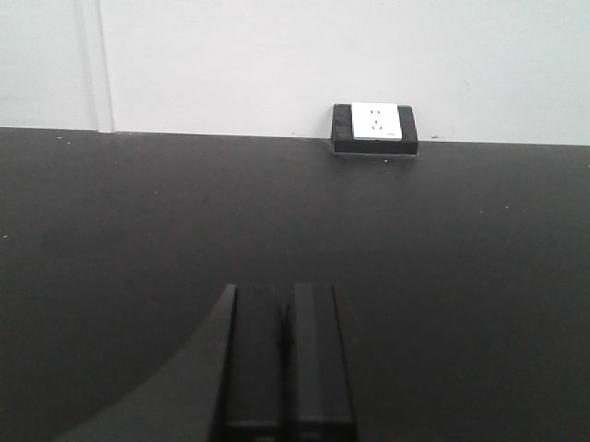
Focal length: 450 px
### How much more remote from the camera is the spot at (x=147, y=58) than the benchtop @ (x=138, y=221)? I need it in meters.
0.286 m

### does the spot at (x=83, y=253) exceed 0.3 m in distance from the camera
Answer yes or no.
Yes

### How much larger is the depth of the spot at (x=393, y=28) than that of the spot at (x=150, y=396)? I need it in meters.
0.728 m

